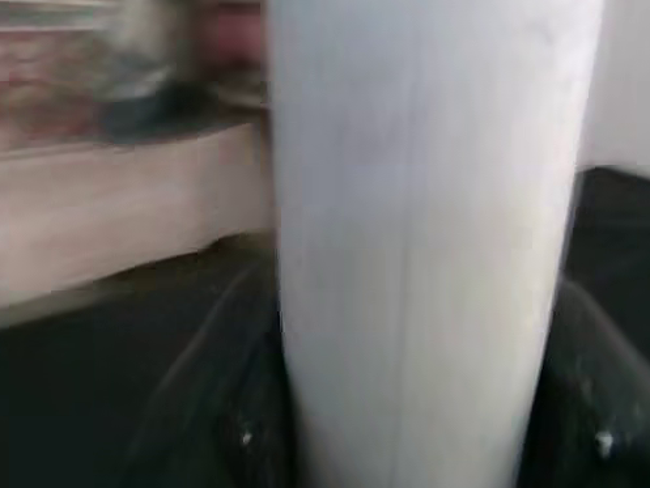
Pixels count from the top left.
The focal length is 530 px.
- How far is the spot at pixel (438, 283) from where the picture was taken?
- 2.1 in.
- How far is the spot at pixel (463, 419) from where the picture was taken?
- 2.3 in.
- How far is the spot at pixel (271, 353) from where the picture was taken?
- 2.5 in.
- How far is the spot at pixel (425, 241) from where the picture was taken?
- 2.1 in.
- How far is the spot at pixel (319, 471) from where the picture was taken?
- 2.6 in.
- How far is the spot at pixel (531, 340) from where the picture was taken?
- 2.4 in.
